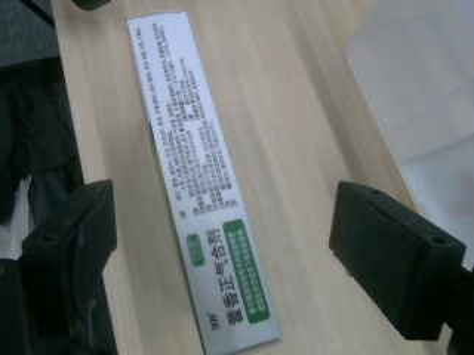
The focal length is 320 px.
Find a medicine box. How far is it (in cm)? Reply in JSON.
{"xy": [206, 184], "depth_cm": 12.0}
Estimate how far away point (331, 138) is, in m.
0.232
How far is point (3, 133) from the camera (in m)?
0.283
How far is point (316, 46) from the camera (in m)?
0.253
